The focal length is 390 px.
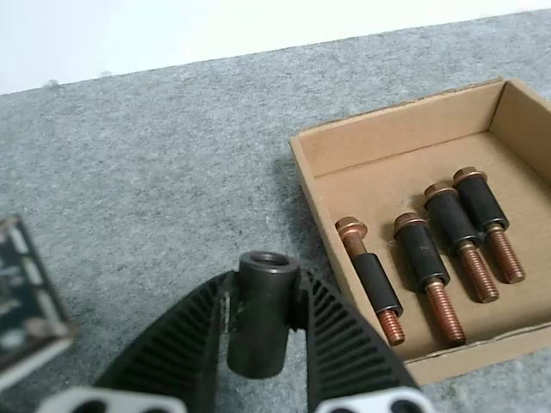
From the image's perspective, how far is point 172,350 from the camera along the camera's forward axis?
0.09 metres

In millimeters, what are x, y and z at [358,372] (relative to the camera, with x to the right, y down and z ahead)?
(16, 36, 84)

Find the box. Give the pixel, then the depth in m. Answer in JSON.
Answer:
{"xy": [405, 142], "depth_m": 0.267}

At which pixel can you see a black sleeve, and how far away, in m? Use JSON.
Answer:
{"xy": [261, 322], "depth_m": 0.119}

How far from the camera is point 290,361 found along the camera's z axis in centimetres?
18.7

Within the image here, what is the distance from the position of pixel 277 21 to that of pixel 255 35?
2.8 cm

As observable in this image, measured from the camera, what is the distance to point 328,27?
407 mm

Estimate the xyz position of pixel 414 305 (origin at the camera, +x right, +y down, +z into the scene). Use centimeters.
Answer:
(6.4, 5.0, 19.6)

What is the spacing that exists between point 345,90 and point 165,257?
0.700 ft

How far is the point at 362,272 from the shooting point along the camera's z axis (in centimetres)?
19.6

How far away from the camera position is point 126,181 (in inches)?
11.77

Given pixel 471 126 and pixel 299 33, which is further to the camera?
pixel 299 33

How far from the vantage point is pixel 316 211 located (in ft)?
0.67

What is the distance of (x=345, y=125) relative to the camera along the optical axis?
247 millimetres

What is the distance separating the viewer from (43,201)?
296 mm

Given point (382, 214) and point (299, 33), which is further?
point (299, 33)

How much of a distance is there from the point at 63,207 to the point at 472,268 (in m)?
0.28

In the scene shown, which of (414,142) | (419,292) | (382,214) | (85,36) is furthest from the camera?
(85,36)

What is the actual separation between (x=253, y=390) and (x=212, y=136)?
0.689 ft
